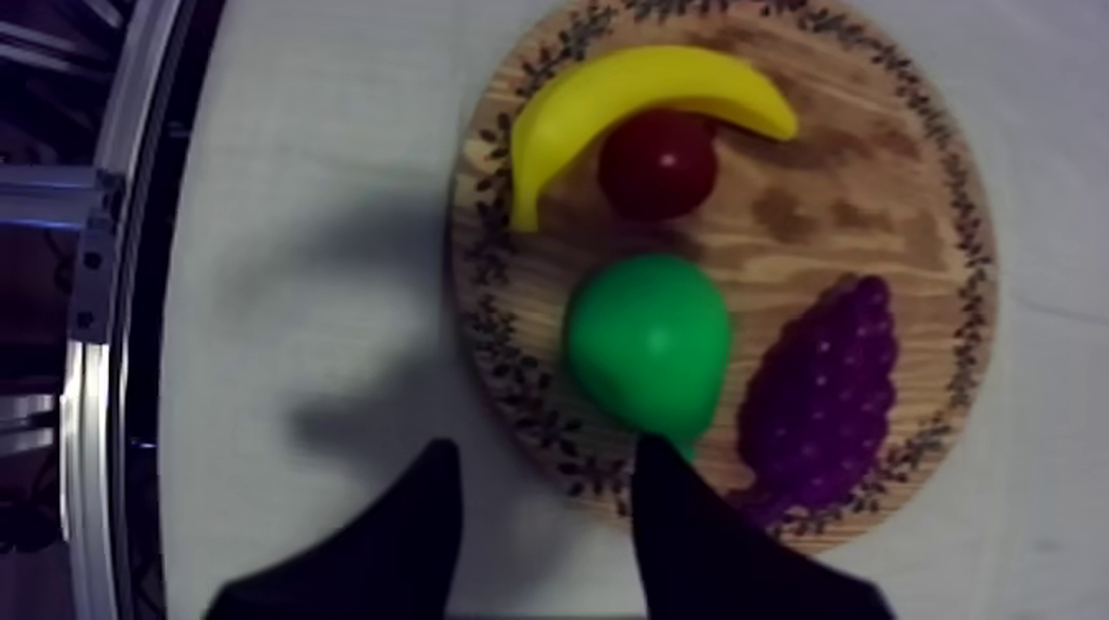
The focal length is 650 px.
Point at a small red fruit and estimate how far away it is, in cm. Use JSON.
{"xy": [655, 169], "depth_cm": 24.6}
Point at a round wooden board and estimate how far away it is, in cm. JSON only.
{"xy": [852, 201], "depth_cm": 30.4}
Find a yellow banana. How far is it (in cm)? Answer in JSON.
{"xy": [698, 79], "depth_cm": 25.4}
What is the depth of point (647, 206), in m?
0.259
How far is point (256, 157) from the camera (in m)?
0.255
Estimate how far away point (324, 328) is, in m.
0.257
